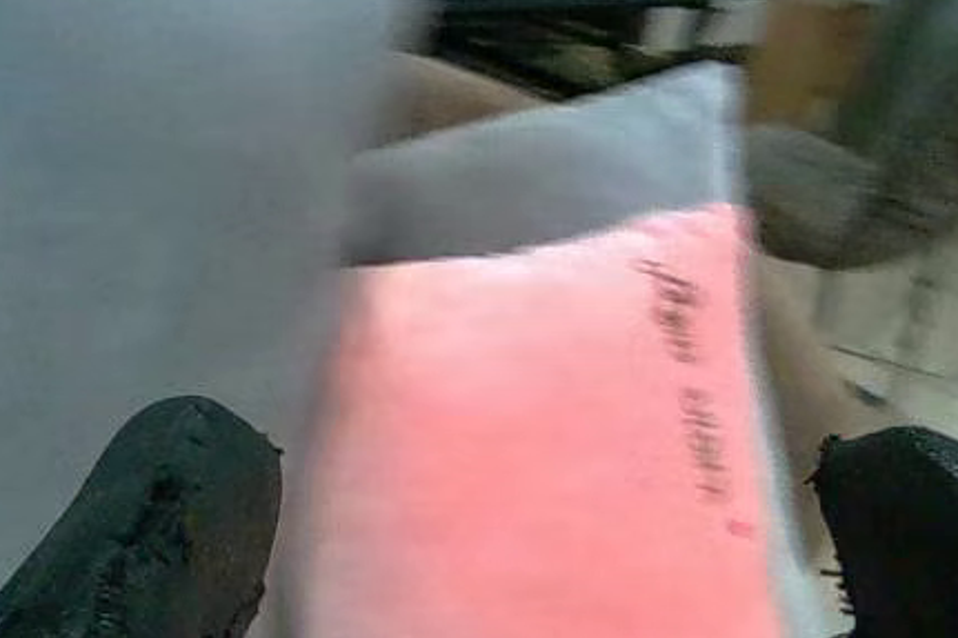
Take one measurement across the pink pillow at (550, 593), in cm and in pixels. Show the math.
True size ≈ 23.5 cm
Endpoints: (305, 631), (771, 559)
Size in pixels = √((771 - 305)² + (631 - 559)²) = 472 px
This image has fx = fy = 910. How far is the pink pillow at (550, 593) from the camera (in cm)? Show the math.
Depth = focal length · true size / size in pixels = 910 · 23.5 / 472 = 45.3 cm
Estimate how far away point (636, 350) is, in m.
0.449
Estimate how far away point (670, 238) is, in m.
0.490
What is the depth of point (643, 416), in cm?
43.9
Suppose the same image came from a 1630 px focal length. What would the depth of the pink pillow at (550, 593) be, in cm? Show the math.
Depth = focal length · true size / size in pixels = 1630 · 23.5 / 472 = 81.2 cm
